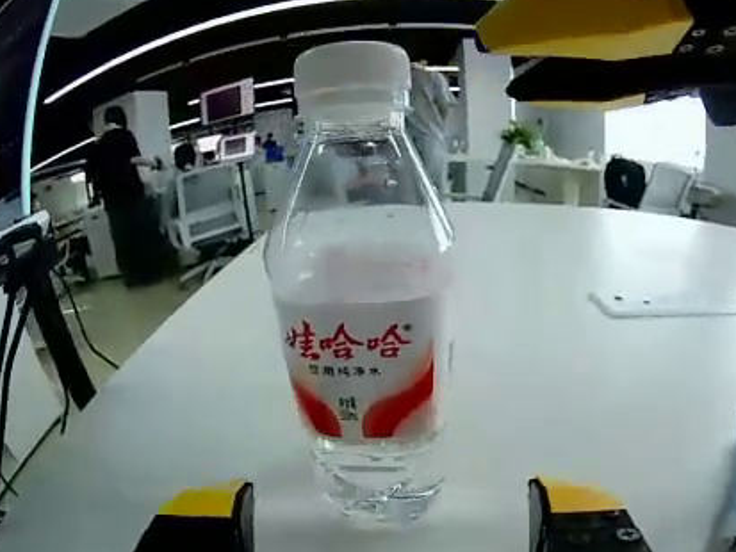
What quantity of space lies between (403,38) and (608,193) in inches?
173.83

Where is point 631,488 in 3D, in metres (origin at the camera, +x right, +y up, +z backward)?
(0.133, -0.102, -0.131)

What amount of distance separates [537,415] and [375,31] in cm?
603.0

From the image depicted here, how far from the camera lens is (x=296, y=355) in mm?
103

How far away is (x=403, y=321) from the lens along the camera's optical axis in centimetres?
9.5

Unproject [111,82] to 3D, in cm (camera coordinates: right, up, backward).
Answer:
(-354.7, 283.4, -383.6)

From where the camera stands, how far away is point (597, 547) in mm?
55

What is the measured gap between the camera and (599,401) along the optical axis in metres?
0.197

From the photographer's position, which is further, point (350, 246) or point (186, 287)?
point (186, 287)

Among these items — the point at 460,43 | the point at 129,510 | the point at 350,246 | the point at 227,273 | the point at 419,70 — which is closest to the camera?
the point at 350,246

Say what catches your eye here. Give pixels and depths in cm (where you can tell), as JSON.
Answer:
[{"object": "white table", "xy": [629, 405], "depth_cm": 18.9}, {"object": "water bottle", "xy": [362, 333]}]

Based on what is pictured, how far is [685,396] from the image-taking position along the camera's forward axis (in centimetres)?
18.4

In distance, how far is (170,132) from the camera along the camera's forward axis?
4734mm

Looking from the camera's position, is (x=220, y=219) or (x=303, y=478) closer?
(x=303, y=478)

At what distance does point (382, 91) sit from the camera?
0.088 metres

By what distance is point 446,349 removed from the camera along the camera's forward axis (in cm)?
10.5

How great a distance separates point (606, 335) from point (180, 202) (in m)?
2.676

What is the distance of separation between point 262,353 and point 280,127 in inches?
219.23
